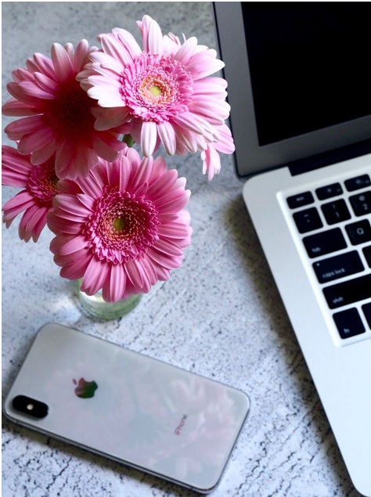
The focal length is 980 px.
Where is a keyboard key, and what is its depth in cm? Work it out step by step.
Location: (338, 267)
Edges: (315, 273), (361, 261)
Size in pixels = √((361 − 315)² + (273 − 261)²) = 48 px
Actual size ≈ 3.0 cm
Distance from the camera = focal length × actual size / size in pixels = 980 × 3.0 / 48 = 61.2 cm
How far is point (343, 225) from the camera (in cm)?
62.2
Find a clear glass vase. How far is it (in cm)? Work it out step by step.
Location: (106, 307)
Edges: (79, 300), (134, 307)
Size in pixels = √((134 − 79)² + (307 − 300)²) = 55 px
Actual size ≈ 3.6 cm
Distance from the camera = focal length × actual size / size in pixels = 980 × 3.6 / 55 = 64.1 cm
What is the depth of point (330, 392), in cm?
60.1
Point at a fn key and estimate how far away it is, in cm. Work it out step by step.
Location: (348, 323)
Edges: (336, 312), (360, 333)
Size in pixels = √((360 − 336)² + (333 − 312)²) = 32 px
Actual size ≈ 2.0 cm
Distance from the camera = focal length × actual size / size in pixels = 980 × 2.0 / 32 = 61.2 cm
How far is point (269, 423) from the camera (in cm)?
61.4
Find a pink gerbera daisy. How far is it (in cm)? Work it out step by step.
Location: (161, 92)
Edges: (100, 41), (233, 145)
Size in pixels = √((233 − 100)² + (145 − 41)²) = 169 px
Actual size ≈ 8.0 cm
Distance from the camera = focal length × actual size / size in pixels = 980 × 8.0 / 169 = 46.4 cm
